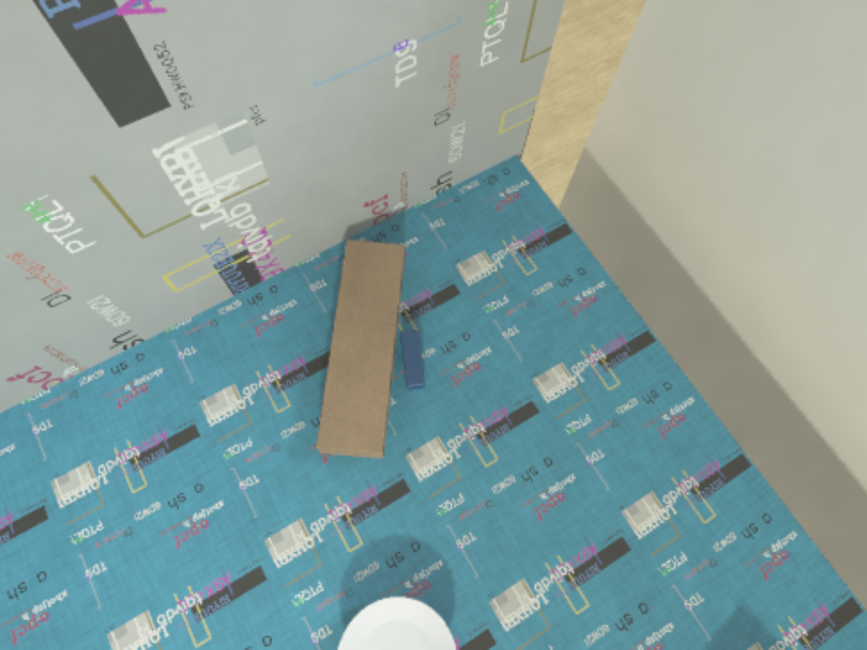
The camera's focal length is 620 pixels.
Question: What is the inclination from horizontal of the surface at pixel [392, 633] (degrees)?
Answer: 1°

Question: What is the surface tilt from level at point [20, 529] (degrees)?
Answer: 0°

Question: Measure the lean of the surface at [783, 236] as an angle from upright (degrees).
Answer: 0°

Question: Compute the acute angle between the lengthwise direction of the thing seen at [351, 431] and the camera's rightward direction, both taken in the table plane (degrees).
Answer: 86°

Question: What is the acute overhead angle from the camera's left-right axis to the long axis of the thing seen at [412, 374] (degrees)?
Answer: 83°

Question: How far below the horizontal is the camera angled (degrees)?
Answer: 70°

